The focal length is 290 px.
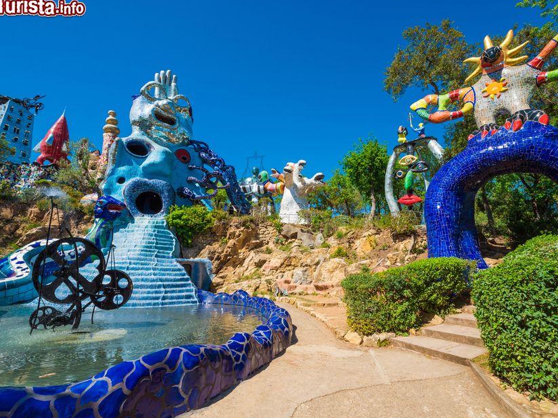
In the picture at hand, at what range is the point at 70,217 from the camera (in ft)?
59.6

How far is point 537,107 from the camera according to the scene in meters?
12.0

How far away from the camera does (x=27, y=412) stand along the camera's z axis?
2.08 metres

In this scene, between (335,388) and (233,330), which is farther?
(233,330)

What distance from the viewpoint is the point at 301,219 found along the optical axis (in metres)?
17.3

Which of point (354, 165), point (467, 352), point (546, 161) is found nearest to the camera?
point (467, 352)

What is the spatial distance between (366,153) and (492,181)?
32.0 ft

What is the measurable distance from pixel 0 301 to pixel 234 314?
776 centimetres

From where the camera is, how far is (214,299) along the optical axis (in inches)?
423

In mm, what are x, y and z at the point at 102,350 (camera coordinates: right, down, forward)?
(-2879, 2310, 4772)

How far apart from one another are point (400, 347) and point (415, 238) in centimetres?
689

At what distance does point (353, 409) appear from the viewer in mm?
2976

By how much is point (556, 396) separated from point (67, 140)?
3907cm

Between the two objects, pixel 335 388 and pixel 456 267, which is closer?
pixel 335 388

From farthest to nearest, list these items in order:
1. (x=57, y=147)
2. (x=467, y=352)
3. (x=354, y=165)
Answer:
(x=57, y=147), (x=354, y=165), (x=467, y=352)

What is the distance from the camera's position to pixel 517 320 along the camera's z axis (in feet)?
10.1

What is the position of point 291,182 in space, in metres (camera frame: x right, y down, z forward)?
(0.79, -1.68, 18.46)

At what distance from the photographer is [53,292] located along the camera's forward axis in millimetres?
6528

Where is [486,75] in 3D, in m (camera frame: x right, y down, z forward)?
(6.56, -4.23, 8.99)

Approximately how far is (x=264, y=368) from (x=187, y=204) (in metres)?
14.7

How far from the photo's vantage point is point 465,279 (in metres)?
6.52

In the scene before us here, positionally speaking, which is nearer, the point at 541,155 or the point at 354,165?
the point at 541,155

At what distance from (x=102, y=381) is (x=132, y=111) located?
62.0 ft
